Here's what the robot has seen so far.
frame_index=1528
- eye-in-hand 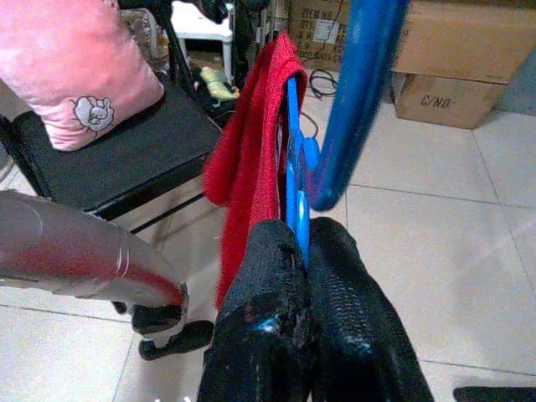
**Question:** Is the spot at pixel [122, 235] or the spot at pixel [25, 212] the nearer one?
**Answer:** the spot at pixel [25, 212]

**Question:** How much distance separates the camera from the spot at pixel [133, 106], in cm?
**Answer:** roughly 74.1 cm

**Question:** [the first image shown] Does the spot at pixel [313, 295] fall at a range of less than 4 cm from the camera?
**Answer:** no

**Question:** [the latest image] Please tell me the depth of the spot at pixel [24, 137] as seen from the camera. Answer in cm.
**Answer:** roughly 74.2 cm

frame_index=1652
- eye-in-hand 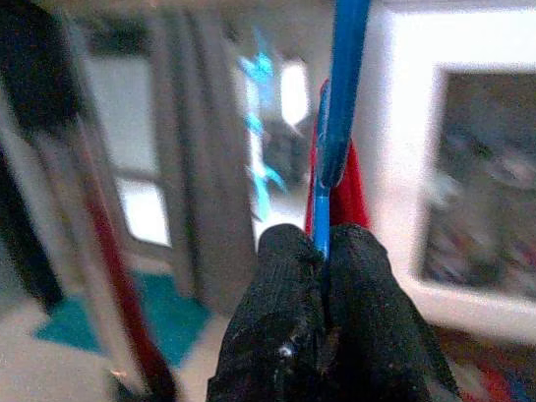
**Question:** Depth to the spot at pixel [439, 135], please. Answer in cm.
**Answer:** roughly 44.3 cm

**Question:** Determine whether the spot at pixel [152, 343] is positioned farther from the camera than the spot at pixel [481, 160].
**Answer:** no

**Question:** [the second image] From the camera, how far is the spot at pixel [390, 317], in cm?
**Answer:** roughly 6.3 cm

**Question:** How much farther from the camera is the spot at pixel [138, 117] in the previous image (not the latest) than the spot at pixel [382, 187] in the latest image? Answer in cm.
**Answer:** 29.3 cm

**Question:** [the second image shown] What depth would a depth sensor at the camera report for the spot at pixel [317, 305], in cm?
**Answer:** roughly 6.8 cm

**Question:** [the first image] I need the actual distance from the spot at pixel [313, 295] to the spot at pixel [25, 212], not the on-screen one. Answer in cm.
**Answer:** roughly 34.9 cm

